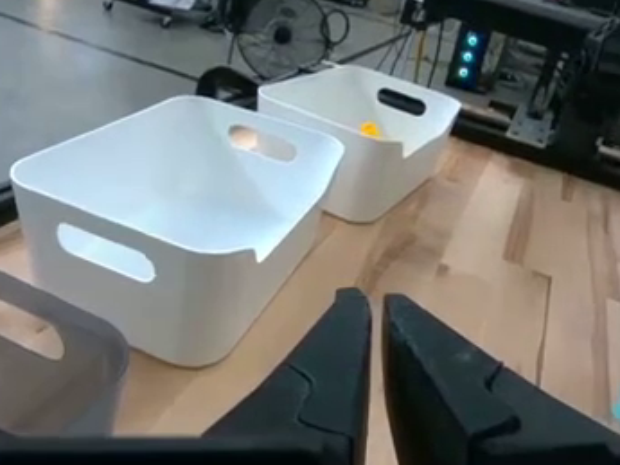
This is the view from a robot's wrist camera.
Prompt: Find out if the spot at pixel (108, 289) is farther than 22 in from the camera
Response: nope

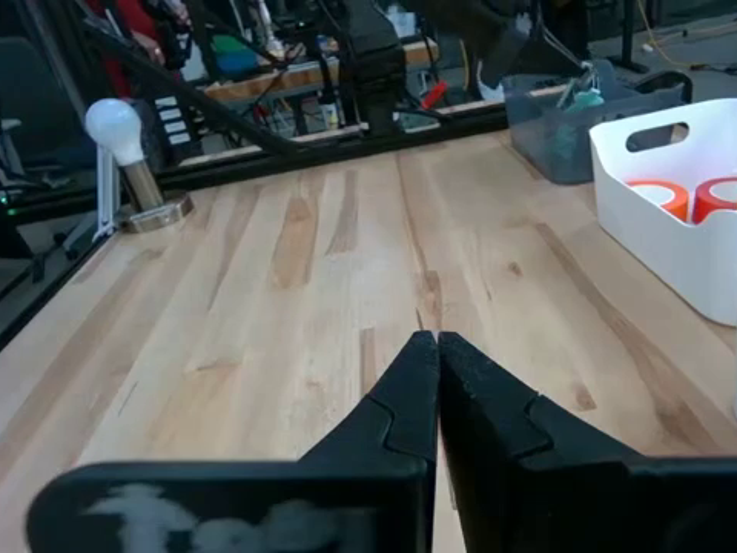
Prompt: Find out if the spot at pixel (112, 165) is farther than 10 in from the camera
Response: yep

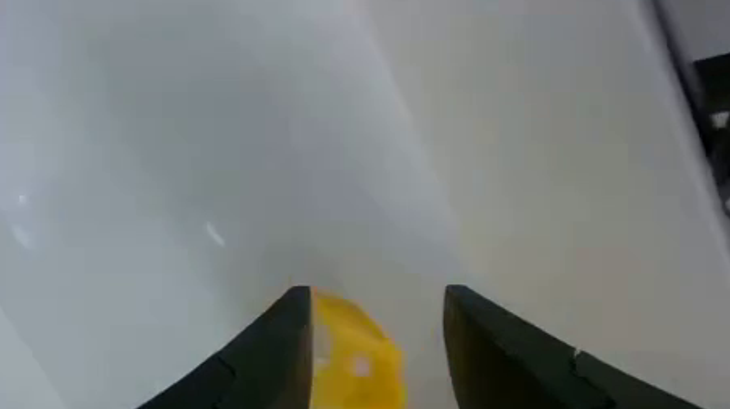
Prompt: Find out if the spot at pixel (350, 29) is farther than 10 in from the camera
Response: nope

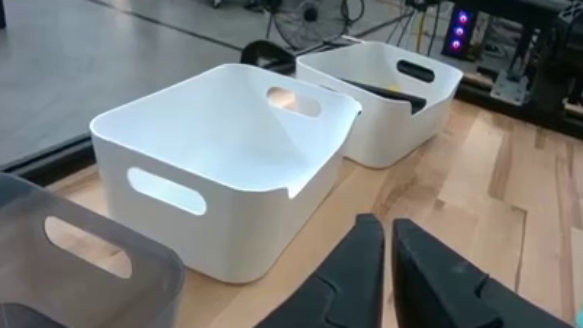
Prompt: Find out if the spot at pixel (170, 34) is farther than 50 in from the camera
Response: yep

